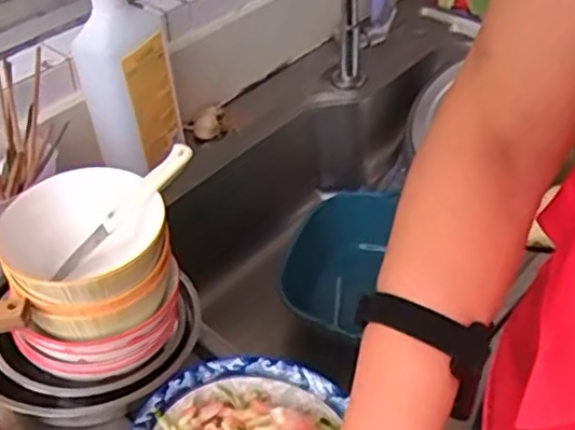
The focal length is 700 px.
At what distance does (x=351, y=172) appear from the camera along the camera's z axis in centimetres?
113.5

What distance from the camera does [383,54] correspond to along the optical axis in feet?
3.834

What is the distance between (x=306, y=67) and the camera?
1.121m

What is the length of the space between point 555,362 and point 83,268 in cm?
41.1

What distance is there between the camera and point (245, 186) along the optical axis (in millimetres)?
1004

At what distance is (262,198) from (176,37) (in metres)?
0.271

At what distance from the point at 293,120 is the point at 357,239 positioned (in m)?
0.200

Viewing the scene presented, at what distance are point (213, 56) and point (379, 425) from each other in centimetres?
66.6

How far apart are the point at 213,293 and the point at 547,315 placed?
2.092 ft

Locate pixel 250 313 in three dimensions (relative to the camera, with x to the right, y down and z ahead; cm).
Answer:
(-5.5, 14.5, 102.7)

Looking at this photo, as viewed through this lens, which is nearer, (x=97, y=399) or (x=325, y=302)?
(x=97, y=399)

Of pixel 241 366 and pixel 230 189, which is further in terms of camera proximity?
pixel 230 189

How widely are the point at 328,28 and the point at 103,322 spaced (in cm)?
71.0

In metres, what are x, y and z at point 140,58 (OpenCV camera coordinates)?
(-0.162, -0.172, 0.757)

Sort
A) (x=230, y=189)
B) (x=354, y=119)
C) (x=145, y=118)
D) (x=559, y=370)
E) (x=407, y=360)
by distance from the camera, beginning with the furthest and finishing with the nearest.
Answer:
(x=354, y=119)
(x=230, y=189)
(x=145, y=118)
(x=407, y=360)
(x=559, y=370)

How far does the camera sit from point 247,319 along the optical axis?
3.352 ft

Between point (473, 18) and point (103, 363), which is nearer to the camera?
point (103, 363)

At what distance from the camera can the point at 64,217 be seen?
630 millimetres

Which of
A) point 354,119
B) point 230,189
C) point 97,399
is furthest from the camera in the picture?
point 354,119

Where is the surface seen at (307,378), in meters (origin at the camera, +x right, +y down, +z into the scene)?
(0.018, 0.146, 0.625)

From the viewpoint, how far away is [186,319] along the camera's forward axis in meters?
0.653

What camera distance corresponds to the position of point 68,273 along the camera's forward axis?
0.624m

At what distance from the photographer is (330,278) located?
1017 mm
